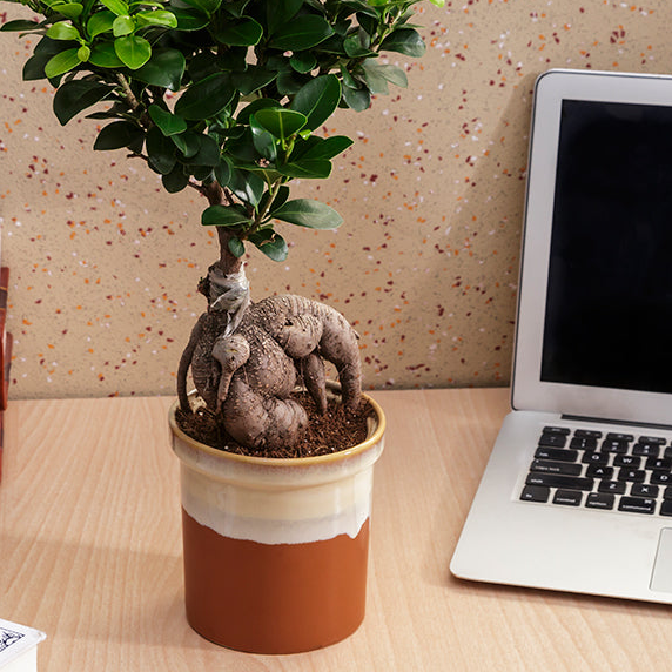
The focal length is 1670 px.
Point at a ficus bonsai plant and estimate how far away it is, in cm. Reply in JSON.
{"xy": [227, 111], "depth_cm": 86.6}
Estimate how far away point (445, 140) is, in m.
1.170
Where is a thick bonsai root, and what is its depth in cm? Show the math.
Pixel: (269, 365)
Edges: (177, 387), (358, 347)
Span in pixels = sqrt((358 - 177)**2 + (387 - 347)**2) = 185 px
Actual span ~ 10.0 cm
Depth = focal length * actual span / span in pixels = 1670 * 10.0 / 185 = 90.3 cm
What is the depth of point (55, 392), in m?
1.191
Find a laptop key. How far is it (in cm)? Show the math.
Pixel: (560, 482)
Edges: (526, 478), (592, 484)
Span in pixels = sqrt((592 - 526)**2 + (484 - 478)**2) = 66 px
Actual span ~ 4.1 cm
Depth = focal length * actual span / span in pixels = 1670 * 4.1 / 66 = 103.7 cm
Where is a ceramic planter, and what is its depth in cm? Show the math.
Pixel: (275, 544)
Edges: (259, 652), (367, 396)
Span in pixels = sqrt((367 - 259)**2 + (652 - 396)**2) = 278 px
Actual span ~ 15.0 cm
Depth = focal length * actual span / span in pixels = 1670 * 15.0 / 278 = 90.1 cm
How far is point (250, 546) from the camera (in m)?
0.893
